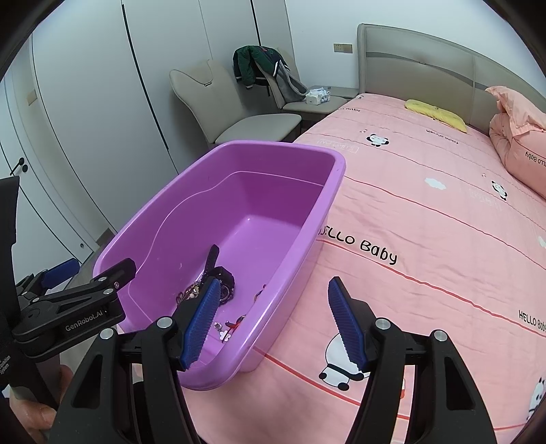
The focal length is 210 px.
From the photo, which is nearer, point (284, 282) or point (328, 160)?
point (284, 282)

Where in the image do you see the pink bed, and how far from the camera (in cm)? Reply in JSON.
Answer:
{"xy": [443, 219], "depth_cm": 41.2}

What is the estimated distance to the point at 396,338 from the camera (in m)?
0.067

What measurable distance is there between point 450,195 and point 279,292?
0.637m

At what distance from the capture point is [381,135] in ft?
2.420

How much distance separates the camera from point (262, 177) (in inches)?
15.97

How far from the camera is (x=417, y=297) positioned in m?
0.303

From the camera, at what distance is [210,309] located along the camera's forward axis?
10.2 cm

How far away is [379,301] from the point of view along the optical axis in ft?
1.037

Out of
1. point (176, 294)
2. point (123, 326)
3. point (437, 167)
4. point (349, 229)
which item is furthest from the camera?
point (437, 167)

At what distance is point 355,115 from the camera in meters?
0.906

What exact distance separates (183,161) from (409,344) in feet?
4.317

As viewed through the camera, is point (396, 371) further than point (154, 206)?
No

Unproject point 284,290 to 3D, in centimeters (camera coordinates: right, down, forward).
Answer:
(0.8, 4.6, 16.5)

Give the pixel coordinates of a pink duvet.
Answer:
(518, 147)

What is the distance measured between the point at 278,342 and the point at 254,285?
11.4 centimetres

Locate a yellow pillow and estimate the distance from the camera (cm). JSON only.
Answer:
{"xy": [436, 114], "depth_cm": 89.6}

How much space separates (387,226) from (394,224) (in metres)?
0.021

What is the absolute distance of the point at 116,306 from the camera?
0.294 feet

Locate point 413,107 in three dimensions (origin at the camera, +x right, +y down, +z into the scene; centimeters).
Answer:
(92.5, -83.4, 97.8)

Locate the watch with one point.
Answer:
(224, 277)
